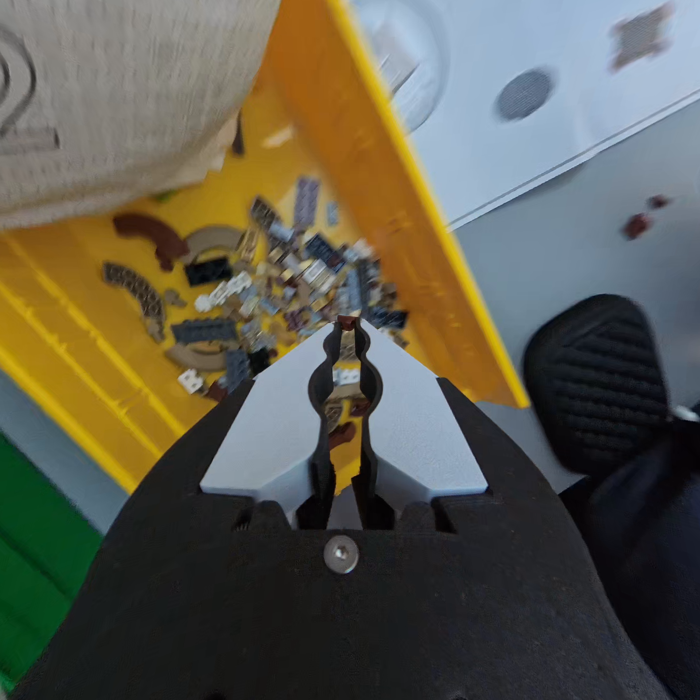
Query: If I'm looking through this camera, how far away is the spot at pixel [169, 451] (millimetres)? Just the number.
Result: 73
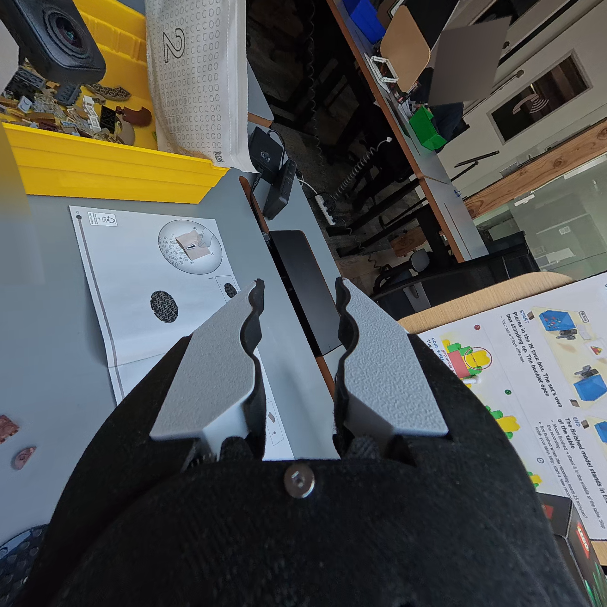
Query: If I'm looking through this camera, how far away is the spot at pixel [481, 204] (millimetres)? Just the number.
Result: 2119
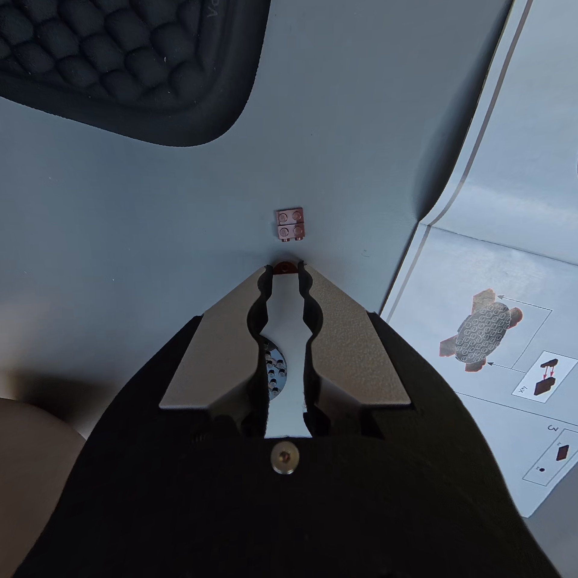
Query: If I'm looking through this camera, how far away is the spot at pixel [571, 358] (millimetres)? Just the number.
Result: 156
